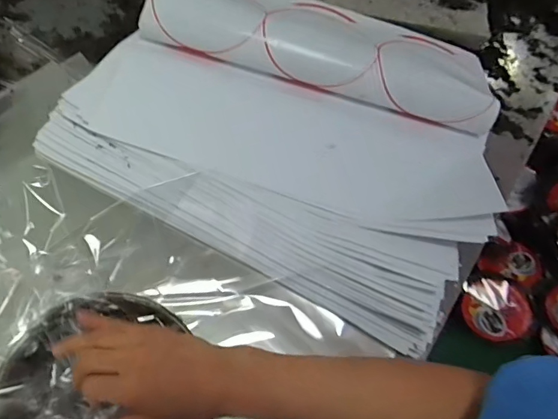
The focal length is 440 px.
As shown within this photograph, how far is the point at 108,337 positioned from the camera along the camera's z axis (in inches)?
14.67

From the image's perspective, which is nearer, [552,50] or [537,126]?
[537,126]

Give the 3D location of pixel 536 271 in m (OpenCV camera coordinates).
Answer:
(0.686, 0.161, 1.390)

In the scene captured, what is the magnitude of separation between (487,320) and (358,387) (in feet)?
3.27

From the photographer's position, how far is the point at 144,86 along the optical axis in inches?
21.30

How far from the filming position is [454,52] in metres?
0.74

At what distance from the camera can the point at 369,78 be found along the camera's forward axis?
614mm

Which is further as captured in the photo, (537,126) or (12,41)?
(537,126)

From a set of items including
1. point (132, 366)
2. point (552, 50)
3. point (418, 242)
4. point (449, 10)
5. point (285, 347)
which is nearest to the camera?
point (132, 366)

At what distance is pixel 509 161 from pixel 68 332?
0.63 metres

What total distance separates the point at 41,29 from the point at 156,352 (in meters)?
0.51

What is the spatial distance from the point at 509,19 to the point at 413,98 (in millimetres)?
392

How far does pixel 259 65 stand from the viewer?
58.3 cm

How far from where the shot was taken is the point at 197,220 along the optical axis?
0.50m

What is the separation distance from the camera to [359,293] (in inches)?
19.37

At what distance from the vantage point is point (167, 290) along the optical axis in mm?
462

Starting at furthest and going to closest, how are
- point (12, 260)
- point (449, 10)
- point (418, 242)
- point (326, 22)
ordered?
point (449, 10)
point (326, 22)
point (418, 242)
point (12, 260)

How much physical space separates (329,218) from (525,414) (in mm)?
251

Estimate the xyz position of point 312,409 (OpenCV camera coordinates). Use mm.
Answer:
(23, 161, 386)

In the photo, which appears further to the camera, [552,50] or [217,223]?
[552,50]

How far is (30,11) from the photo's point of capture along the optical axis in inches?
23.58

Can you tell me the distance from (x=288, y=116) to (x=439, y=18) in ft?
1.21

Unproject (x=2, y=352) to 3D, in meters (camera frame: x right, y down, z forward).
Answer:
(-0.252, 0.131, 0.378)
